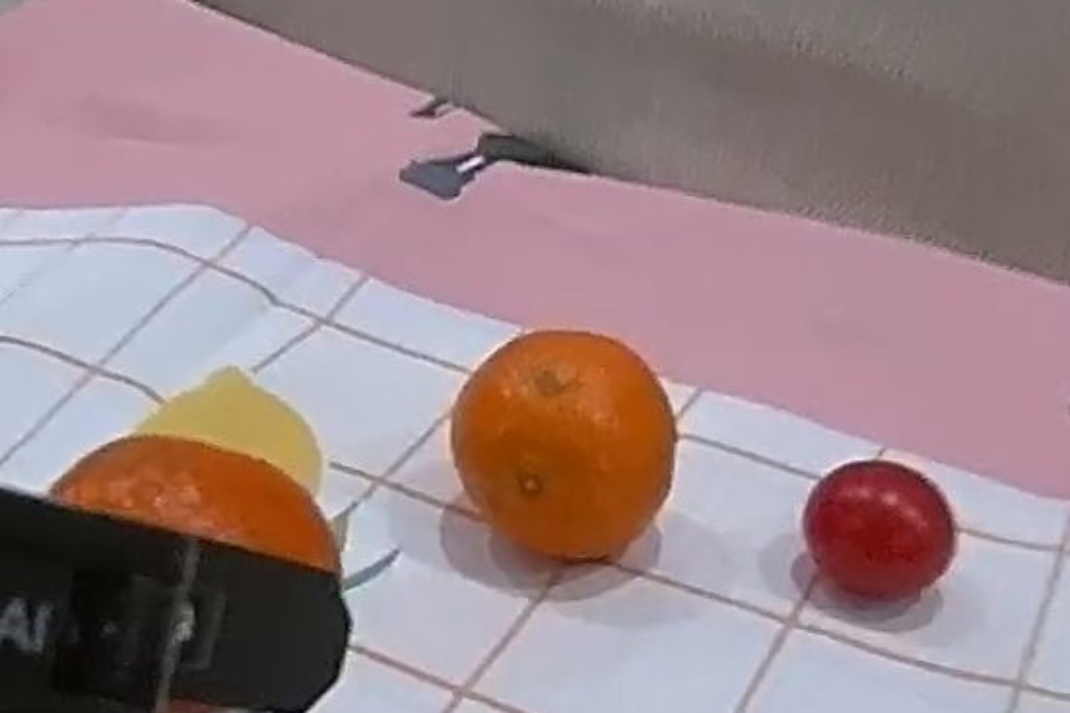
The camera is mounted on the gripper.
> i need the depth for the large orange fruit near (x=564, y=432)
0.284 m
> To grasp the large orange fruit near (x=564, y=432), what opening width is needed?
0.045 m
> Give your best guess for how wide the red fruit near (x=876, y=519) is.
0.031 m
